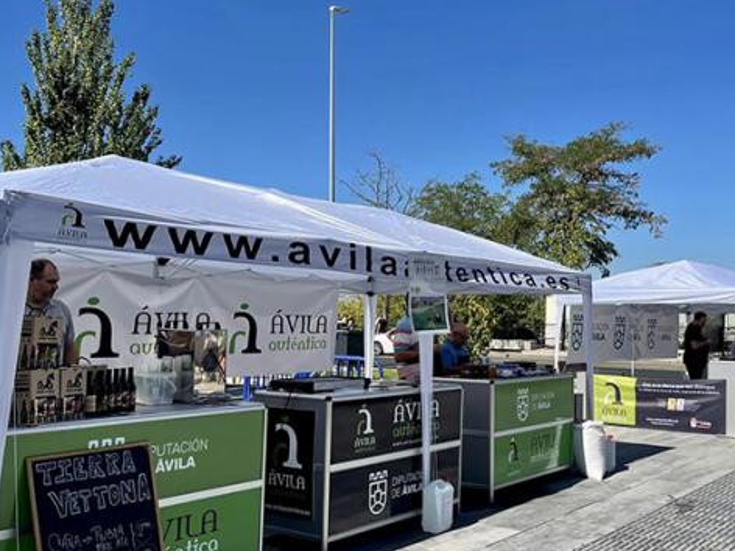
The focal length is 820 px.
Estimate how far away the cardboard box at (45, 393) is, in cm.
406.6
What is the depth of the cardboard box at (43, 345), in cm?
417.6
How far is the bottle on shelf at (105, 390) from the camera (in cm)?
440.6
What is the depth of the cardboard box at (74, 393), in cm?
421.5
